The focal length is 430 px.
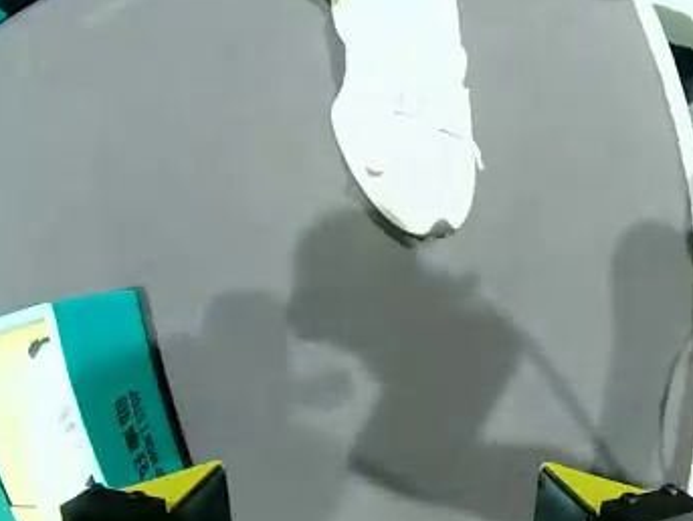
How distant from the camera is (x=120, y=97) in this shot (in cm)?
36.7

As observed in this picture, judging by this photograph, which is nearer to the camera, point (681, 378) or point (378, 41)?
point (378, 41)

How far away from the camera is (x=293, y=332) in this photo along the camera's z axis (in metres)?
0.37

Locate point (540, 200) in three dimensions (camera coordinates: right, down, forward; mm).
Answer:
(186, -62, 385)

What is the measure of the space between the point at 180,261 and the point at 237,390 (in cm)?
12.8

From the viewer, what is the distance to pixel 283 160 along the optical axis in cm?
37.4

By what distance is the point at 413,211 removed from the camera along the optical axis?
0.32 m

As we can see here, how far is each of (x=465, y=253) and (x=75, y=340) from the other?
0.33 meters

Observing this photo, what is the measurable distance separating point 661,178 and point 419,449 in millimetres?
412

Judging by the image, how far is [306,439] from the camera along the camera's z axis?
0.37 m

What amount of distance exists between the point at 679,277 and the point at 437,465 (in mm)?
361

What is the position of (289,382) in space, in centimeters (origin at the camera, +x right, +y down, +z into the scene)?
(-5.3, 10.9, 37.4)

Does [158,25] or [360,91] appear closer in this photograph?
[360,91]

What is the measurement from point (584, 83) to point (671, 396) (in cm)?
39.1

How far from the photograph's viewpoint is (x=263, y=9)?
373 millimetres

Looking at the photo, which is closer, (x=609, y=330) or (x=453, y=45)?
(x=453, y=45)

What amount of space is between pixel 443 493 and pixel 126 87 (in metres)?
0.52

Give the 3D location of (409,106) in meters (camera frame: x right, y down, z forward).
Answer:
(0.043, -0.116, 0.303)

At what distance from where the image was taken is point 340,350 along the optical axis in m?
0.38

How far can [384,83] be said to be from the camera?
0.996 feet

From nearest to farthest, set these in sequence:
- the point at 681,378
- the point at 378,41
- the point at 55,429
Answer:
the point at 378,41
the point at 55,429
the point at 681,378

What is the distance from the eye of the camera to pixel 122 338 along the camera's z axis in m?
0.32

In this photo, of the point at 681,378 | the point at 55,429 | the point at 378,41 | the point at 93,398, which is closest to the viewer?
the point at 93,398
